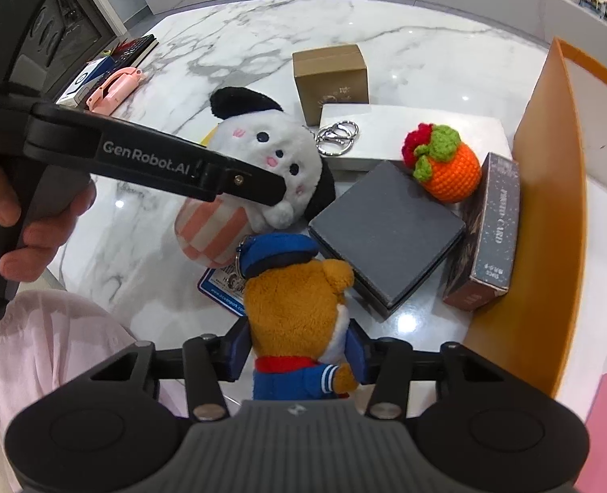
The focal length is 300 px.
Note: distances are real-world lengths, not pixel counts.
The segment joining the spot at (494,201) and the spot at (359,208) has a length of 84 mm.
The estimated depth of the spot at (177,336) from the camera is 209 mm.
In this image, the depth of the spot at (494,201) is roughly 146 mm.
